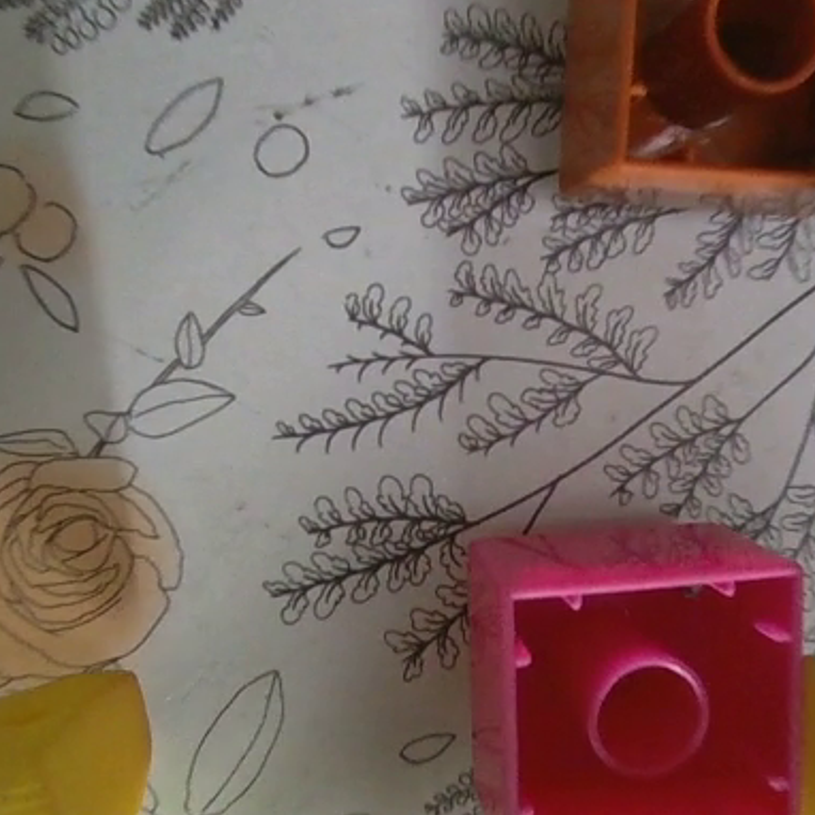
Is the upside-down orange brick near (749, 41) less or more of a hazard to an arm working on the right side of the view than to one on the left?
more

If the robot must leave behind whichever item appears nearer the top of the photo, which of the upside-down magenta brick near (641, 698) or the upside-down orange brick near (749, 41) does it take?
the upside-down magenta brick

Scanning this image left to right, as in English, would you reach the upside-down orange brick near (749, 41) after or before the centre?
after

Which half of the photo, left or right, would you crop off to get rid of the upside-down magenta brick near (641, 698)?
right

